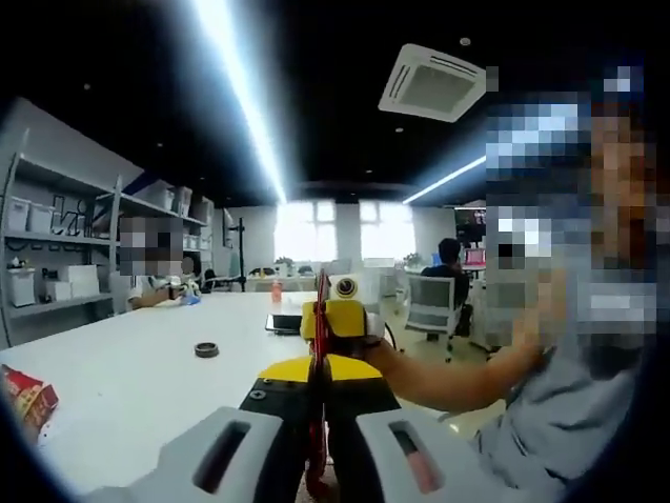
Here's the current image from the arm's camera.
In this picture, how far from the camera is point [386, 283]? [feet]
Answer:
16.0 ft
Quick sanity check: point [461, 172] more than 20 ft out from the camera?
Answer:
no
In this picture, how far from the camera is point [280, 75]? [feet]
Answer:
5.1 ft
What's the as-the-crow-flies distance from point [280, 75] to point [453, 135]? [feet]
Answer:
7.7 ft
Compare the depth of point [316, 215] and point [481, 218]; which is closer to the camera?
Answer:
point [481, 218]
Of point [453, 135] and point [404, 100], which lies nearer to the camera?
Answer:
point [404, 100]
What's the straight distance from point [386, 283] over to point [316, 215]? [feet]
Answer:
7.7 ft
